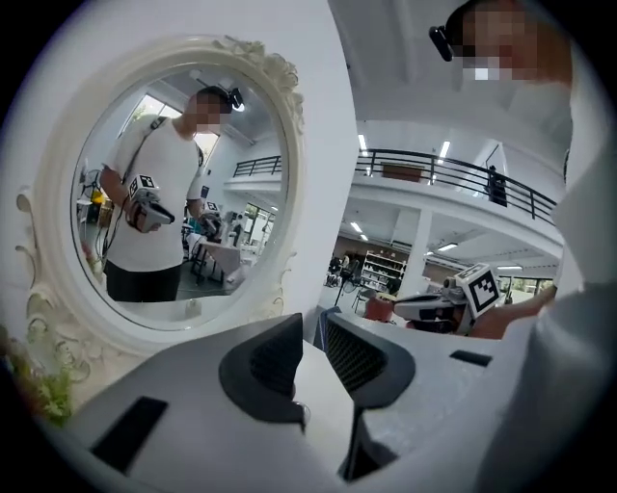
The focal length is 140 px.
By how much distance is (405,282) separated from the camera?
206.5 centimetres

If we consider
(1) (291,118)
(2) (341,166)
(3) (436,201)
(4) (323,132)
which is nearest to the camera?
(1) (291,118)

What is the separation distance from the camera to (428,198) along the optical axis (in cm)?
190.7

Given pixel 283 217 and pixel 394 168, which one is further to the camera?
pixel 394 168

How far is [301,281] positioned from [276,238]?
26.7 centimetres

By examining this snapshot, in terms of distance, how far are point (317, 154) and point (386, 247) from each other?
16.103 feet

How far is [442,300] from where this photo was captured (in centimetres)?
19.5

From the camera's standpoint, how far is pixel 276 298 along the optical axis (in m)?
0.451

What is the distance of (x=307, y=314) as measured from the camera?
2.780ft

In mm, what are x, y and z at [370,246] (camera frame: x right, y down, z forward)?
(2014, 94, 4743)

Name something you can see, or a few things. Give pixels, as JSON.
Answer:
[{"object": "bottle", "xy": [305, 413]}]

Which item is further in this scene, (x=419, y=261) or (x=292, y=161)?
(x=419, y=261)

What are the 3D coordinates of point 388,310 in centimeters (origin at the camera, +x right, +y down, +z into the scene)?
(137.2, 117.6, 227.1)

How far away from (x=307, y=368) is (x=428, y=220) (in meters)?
2.521

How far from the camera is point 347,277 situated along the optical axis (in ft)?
10.157

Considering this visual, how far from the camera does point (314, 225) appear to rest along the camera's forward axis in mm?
581

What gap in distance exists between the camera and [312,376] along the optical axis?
0.399 metres

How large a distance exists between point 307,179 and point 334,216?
16.30 inches
